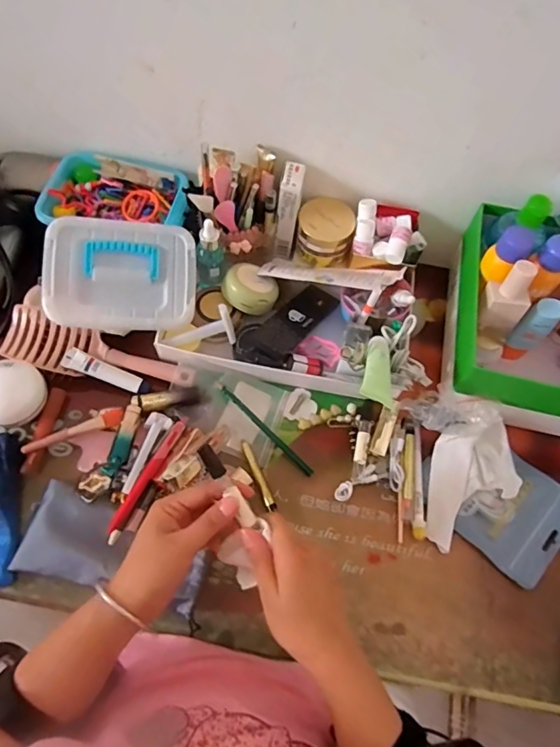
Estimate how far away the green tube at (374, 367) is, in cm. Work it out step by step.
Edge pixels: (378, 335), (383, 406)
Physical size ≈ 7.6 cm
Size in pixels = √((383 − 378)² + (406 − 335)²) = 71 px
Focal length ≈ 490 px
Depth = focal length × physical size / size in pixels = 490 × 7.6 / 71 = 52.5 cm
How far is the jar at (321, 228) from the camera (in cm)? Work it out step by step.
Edge pixels: (325, 196), (325, 267)
Physical size ≈ 9.6 cm
Size in pixels = 267 − 196 = 71 px
Depth = focal length × physical size / size in pixels = 490 × 9.6 / 71 = 66.3 cm
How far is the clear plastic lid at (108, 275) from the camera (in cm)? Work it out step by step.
Edge pixels: (41, 275), (196, 275)
Physical size ≈ 18.4 cm
Size in pixels = 196 − 41 = 155 px
Depth = focal length × physical size / size in pixels = 490 × 18.4 / 155 = 58.2 cm
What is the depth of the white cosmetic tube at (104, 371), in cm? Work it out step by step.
Edge pixels: (63, 356), (149, 387)
Physical size ≈ 11.0 cm
Size in pixels = √((149 − 63)² + (387 − 356)²) = 91 px
Depth = focal length × physical size / size in pixels = 490 × 11.0 / 91 = 59.2 cm
